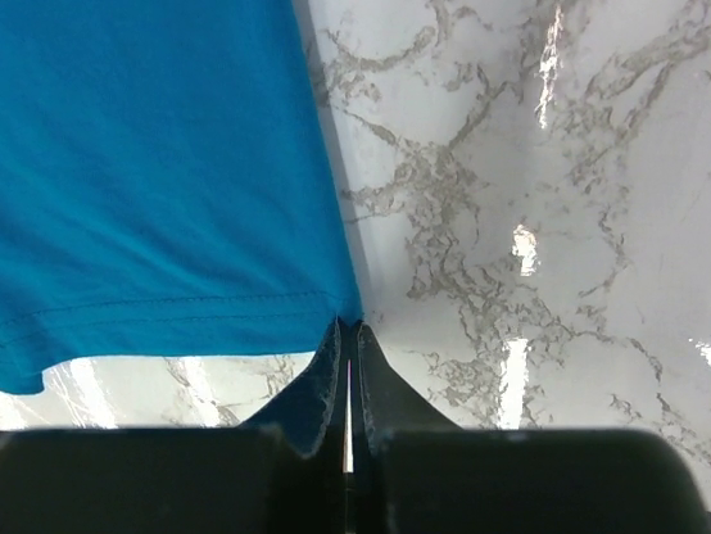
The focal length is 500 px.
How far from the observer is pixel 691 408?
0.145m

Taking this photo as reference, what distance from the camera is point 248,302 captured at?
156 mm

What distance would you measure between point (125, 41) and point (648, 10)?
0.118 m

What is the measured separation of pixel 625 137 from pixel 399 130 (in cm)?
5.1

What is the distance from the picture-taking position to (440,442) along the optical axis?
3.3cm

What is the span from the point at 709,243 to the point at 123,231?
15.9 centimetres

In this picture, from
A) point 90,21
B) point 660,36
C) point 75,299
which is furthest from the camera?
point 75,299

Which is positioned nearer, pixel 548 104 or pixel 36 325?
pixel 548 104

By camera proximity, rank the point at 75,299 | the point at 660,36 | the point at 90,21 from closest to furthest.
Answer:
the point at 660,36 → the point at 90,21 → the point at 75,299

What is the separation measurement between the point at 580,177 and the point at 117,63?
0.118 m

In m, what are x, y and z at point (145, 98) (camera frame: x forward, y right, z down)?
(0.130, -0.055, -0.044)

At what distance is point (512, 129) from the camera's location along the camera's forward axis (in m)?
0.115

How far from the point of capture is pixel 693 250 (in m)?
0.121

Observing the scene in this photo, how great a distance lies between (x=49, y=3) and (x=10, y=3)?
0.011 m

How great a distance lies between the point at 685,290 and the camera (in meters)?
0.126

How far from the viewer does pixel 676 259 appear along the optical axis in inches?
4.84

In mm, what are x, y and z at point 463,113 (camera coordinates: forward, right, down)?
(115, 25, -35)

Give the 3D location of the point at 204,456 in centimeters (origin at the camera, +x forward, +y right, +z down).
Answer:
(3.3, -1.0, 1.2)

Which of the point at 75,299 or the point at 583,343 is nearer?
the point at 583,343

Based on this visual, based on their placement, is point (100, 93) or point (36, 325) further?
point (36, 325)

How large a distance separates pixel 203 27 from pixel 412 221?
6.9 centimetres

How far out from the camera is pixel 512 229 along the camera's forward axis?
0.127 metres

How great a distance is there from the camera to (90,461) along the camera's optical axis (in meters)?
0.033
